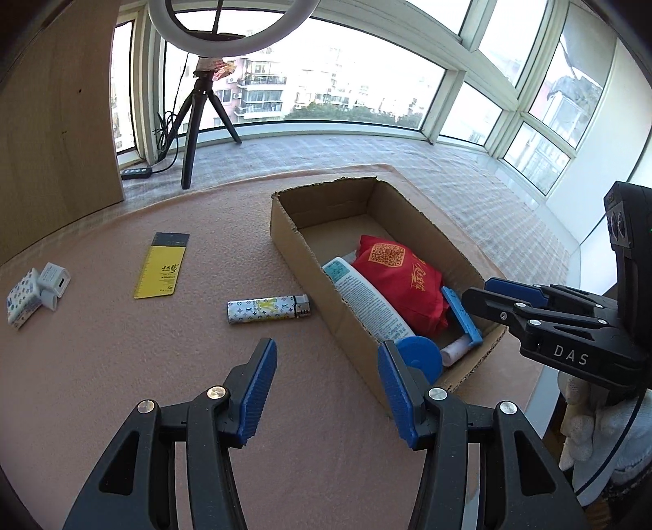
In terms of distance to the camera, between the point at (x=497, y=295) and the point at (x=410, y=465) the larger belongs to the point at (x=410, y=465).
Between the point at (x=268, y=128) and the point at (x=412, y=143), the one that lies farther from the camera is the point at (x=412, y=143).
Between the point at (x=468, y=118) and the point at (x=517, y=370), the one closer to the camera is the point at (x=517, y=370).
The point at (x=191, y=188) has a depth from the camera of 0.34 m.
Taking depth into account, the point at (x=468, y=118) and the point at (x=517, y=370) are 1.14 m apart.
